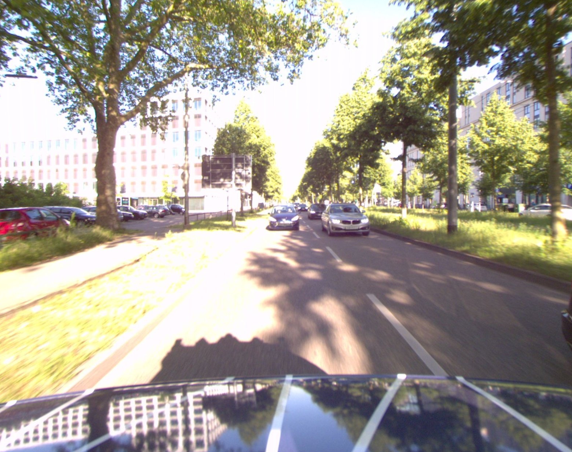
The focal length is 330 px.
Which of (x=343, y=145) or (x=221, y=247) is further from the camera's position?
(x=343, y=145)

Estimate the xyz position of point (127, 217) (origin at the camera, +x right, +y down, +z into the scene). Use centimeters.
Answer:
(-1418, -77, 2992)

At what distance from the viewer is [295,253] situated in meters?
10.7

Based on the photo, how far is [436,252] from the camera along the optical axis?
32.2 ft

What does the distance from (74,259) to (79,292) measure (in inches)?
169

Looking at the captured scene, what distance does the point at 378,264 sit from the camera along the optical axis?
332 inches

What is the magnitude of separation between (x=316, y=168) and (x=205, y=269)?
32149 mm

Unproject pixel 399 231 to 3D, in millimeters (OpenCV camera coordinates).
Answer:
(4853, 222, 14050)

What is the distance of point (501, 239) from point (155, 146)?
238ft

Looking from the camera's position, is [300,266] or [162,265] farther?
[300,266]

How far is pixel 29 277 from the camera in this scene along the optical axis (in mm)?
6904

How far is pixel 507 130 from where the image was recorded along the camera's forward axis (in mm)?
25153

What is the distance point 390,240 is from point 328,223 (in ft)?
10.9

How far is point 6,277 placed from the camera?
6.98 meters

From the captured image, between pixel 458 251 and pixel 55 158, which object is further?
pixel 55 158

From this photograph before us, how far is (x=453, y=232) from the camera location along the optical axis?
11329 millimetres

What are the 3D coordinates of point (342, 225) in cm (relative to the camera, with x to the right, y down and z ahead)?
(265, -4, 1537)

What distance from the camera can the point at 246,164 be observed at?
807 inches

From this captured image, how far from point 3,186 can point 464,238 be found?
35.0 meters

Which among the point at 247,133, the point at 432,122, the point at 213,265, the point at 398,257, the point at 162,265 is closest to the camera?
the point at 162,265

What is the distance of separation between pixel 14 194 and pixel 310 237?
94.0 feet

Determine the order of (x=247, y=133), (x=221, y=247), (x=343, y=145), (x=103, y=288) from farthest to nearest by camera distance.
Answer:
(x=247, y=133) > (x=343, y=145) > (x=221, y=247) > (x=103, y=288)

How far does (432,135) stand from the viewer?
579 inches
